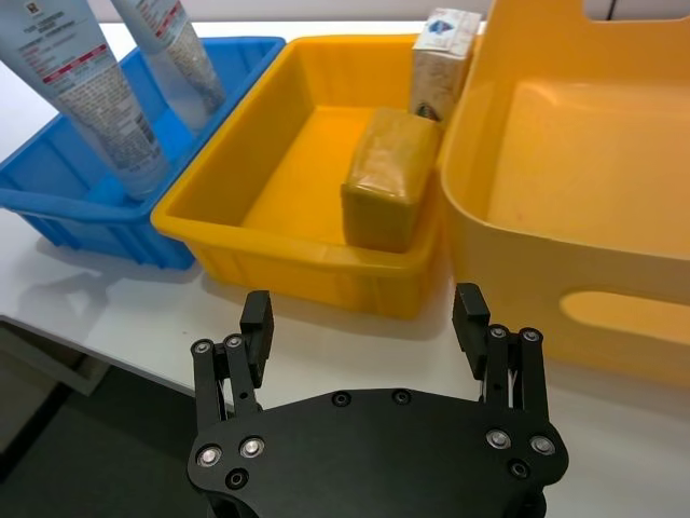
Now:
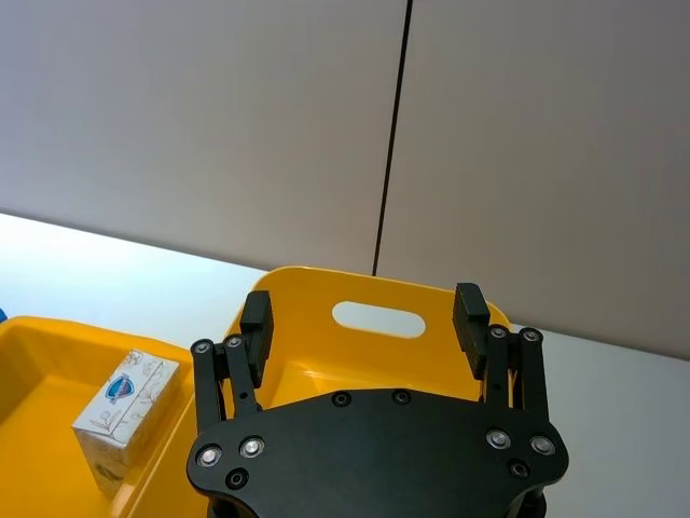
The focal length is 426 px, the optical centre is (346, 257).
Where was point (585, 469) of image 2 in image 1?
out of view
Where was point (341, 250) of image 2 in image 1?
out of view
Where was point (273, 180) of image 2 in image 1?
out of view
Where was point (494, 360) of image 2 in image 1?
on the gripper
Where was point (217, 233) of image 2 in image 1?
out of view
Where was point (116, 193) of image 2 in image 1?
out of view
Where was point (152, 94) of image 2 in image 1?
out of view
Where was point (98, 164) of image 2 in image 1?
out of view
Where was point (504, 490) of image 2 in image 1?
on the gripper
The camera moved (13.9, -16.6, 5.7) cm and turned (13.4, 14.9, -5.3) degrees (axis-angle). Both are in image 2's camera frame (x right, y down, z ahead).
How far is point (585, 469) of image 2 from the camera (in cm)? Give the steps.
Match in image 1: out of view, so can't triangulate
Depth by eye ≈ 34.9 cm
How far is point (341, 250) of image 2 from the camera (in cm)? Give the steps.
Match in image 1: out of view, so can't triangulate
Depth by eye ≈ 47.0 cm
